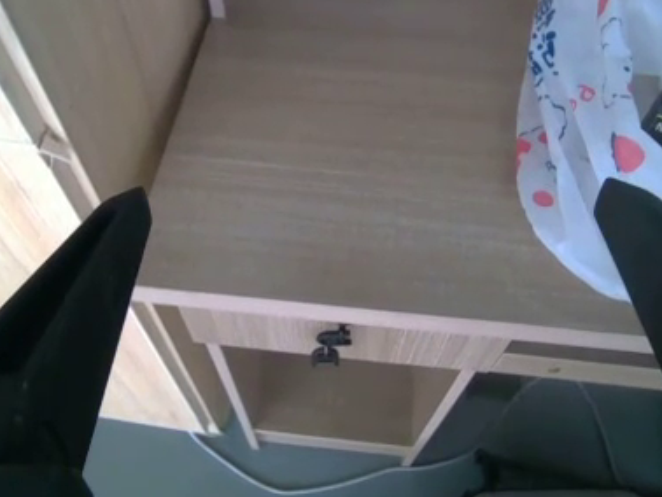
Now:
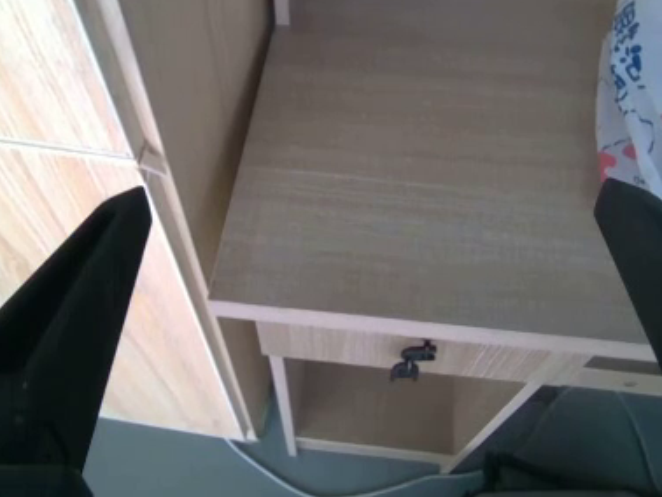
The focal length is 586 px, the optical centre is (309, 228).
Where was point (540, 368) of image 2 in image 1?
[463, 353]
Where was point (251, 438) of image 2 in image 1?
[213, 431]
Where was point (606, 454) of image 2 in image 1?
[568, 445]
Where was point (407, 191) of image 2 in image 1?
[328, 178]
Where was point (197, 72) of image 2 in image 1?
[108, 60]
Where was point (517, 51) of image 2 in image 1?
[450, 42]
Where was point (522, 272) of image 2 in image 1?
[435, 256]
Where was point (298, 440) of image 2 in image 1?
[257, 432]
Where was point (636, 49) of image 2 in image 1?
[551, 36]
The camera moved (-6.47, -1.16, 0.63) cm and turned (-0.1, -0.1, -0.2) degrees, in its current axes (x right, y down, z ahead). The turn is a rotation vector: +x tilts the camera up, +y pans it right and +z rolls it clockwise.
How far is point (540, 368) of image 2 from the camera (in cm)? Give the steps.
Same point in image 1: (463, 353)
Lens distortion: small
Corrected for the turn = (463, 353) rotated by (0.1, 0.1, 0.2) degrees = (464, 353)
Shift in x = 464 - 540 = -76 px
Pixels from centre = 464 - 309 = 155 px
Depth = (focal length * move right - pixels from centre * move ahead) / shift = (586 * (-6.47) - 155 * 0.63) / (-76) = (-3791.42 - 97.65) / (-76) = -3889.07 / (-76) = 51.2 cm
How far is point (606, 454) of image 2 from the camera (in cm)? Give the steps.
Same point in image 1: (568, 445)
Lens distortion: small
Corrected for the turn = (568, 445) rotated by (0.1, 0.1, 0.2) degrees = (568, 445)
Shift in x = 568 - 606 = -38 px
Pixels from centre = 568 - 309 = 259 px
Depth = (focal length * move right - pixels from centre * move ahead) / shift = (586 * (-6.47) - 259 * 0.63) / (-38) = (-3791.42 - 163.17) / (-38) = -3954.59 / (-38) = 104.1 cm
